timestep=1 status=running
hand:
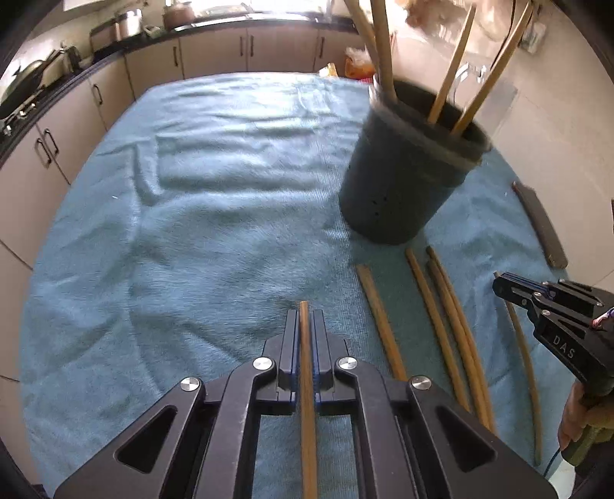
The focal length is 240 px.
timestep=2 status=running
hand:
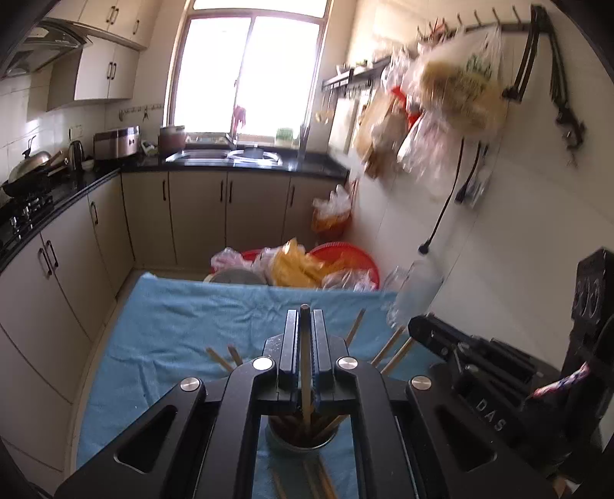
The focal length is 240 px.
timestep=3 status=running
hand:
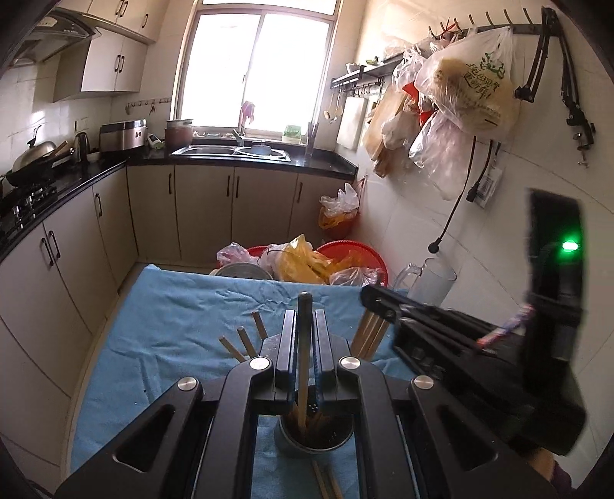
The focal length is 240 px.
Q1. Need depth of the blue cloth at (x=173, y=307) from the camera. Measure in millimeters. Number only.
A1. 398

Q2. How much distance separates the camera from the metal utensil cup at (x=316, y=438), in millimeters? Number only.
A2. 213

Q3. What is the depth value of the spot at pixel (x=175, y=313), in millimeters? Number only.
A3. 390

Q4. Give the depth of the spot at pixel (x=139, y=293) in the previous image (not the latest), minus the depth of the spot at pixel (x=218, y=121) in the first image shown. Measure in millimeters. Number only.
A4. 198

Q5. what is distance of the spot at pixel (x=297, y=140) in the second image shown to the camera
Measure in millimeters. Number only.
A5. 1714

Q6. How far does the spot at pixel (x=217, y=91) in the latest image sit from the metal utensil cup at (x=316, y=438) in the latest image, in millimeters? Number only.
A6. 2072

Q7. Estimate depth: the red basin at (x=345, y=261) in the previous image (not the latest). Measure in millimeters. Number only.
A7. 975

